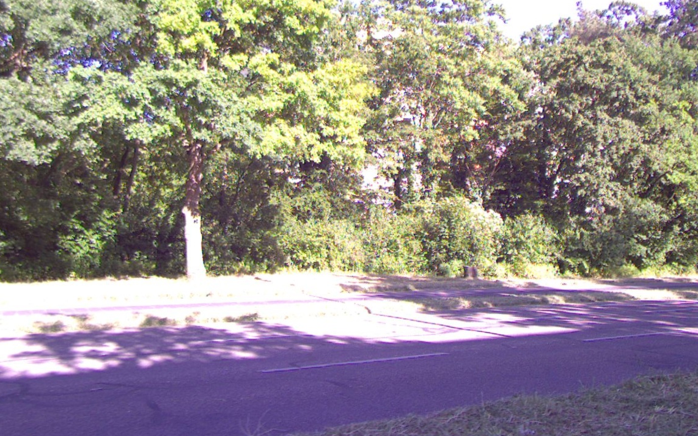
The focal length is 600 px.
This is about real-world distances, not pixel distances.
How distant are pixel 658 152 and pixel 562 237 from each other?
5895 mm

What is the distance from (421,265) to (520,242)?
16.5 feet

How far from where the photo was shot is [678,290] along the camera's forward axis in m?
21.7

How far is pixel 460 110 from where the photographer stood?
31288 mm

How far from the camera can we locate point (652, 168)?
117 ft

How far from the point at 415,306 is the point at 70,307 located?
8.19 meters

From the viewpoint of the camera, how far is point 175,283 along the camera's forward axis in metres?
17.8

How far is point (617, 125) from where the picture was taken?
95.0 ft

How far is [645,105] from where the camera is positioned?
2972 centimetres

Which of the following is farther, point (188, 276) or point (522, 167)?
point (522, 167)

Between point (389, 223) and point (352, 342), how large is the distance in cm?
2071

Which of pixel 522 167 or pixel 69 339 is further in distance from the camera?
pixel 522 167

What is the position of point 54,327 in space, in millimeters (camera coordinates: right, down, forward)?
(-5591, 2002, 11313)

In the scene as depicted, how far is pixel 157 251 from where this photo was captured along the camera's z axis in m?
26.5

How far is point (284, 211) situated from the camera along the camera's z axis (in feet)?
93.7

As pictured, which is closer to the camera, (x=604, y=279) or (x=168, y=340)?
(x=168, y=340)

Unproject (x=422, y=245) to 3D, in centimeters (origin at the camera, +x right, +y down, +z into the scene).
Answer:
(352, 130, 2890)

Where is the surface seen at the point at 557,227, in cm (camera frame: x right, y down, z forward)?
(1078, 49, 3118)

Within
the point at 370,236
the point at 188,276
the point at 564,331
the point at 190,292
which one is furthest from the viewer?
the point at 370,236

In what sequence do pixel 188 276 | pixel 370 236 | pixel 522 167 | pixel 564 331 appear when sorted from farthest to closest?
pixel 522 167 > pixel 370 236 > pixel 188 276 > pixel 564 331

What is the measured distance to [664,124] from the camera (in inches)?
1174

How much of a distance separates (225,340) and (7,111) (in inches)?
343

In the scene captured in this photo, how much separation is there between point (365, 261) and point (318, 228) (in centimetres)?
293
